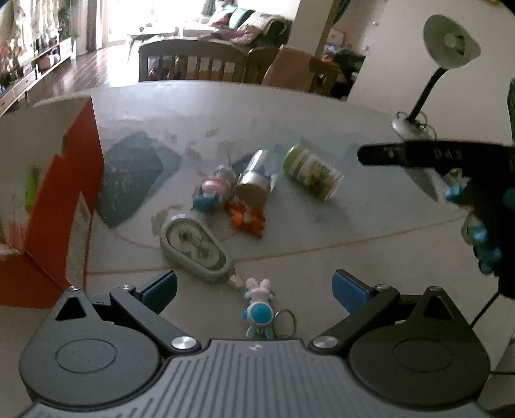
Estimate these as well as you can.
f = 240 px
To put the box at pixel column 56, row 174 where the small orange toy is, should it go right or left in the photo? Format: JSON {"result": "right"}
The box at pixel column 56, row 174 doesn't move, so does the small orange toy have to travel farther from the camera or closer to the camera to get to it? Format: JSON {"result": "closer"}
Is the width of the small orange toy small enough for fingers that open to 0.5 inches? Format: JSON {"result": false}
